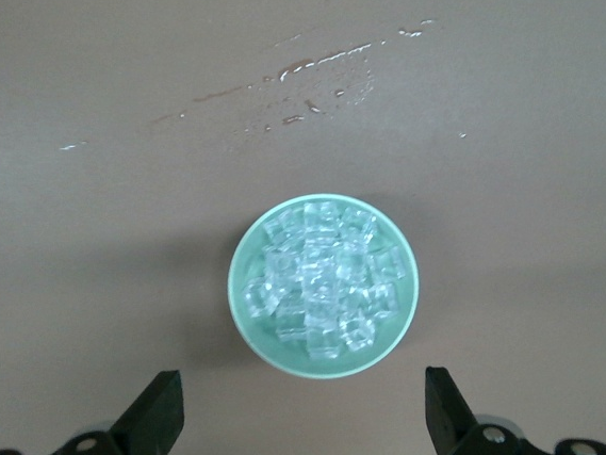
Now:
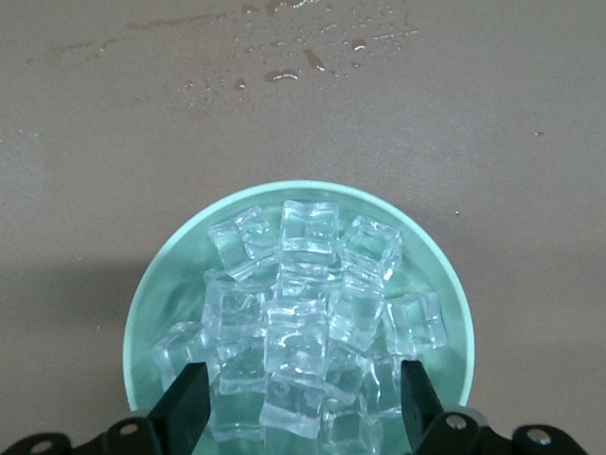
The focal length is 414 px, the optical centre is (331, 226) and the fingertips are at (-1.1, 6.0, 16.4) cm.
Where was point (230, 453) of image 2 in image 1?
[289, 347]
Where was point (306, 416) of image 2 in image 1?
[329, 320]
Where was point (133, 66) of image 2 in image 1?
[200, 125]
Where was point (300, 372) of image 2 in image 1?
[323, 298]
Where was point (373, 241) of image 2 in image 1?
[358, 220]
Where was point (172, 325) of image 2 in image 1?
[249, 280]
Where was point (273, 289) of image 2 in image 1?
[303, 254]
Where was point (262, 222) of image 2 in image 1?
[293, 217]
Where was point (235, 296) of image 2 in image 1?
[283, 260]
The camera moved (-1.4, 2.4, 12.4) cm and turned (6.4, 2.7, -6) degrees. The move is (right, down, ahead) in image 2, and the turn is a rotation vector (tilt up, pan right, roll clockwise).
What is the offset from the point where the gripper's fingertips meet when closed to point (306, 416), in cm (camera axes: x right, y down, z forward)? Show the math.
Match in image 1: (329, 320)
Lens distortion: small
Corrected for the turn = (329, 320) rotated by (-6.4, -2.7, 6) degrees = (296, 368)
Shift in y = 368 − 416 = -48 px
Pixels from centre = 368 − 226 = 142 px
Depth = (focal length × move down − pixels from centre × move ahead) / shift = (414 × 2.4 − 142 × 12.4) / (-48) = (993.6 − 1760.8) / (-48) = -767.2 / (-48) = 16.0 cm
Right of the camera = (x − centre x) × depth / focal length = (306 − 331) × 16.0 / 414 = -1.0 cm
Down from the camera = (y − centre y) × depth / focal length = (416 − 226) × 16.0 / 414 = 7.3 cm
Offset = (right, down, depth) − fingertips = (-1.0, 7.3, 16.0) − (-1.1, 6.0, 16.4) = (0.1, 1.3, -0.4) cm
If I closed now, would that point be between the fingertips? maybe
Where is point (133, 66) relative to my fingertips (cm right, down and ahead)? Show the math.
Match in image 1: (200, 125)
Lens distortion: small
Corrected for the turn = (200, 125) rotated by (-6.4, -2.7, 6) degrees = (190, 158)
Shift in y = 158 − 66 = 92 px
Pixels from centre = 158 − 226 = -68 px
Depth = (focal length × move down − pixels from centre × move ahead) / shift = (414 × 2.4 − (-68) × 12.4) / 92 = (993.6 − (-843.2)) / 92 = 1836.8 / 92 = 20.0 cm
Right of the camera ≈ -9.7 cm
Down from the camera ≈ -7.8 cm
Offset = (right, down, depth) − fingertips = (-9.7, -7.8, 20.0) − (-1.1, 6.0, 16.4) = (-8.6, -13.8, 3.6) cm
If I closed now, would that point be between the fingertips? no
